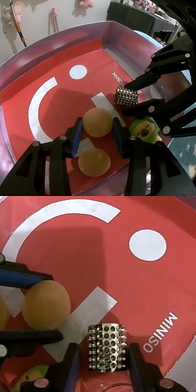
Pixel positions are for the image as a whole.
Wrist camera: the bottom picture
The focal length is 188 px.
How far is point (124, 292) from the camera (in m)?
0.144
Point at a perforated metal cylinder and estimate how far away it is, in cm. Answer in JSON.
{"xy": [107, 347], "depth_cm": 11.3}
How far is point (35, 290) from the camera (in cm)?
12.8
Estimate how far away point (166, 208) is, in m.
0.146
